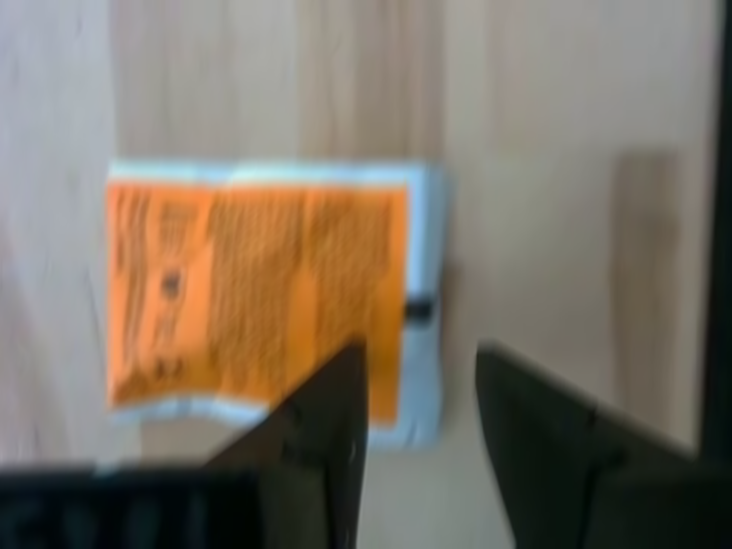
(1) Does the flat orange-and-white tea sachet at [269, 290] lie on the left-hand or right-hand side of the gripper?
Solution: Left
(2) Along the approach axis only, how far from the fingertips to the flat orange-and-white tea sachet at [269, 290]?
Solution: 1.4cm
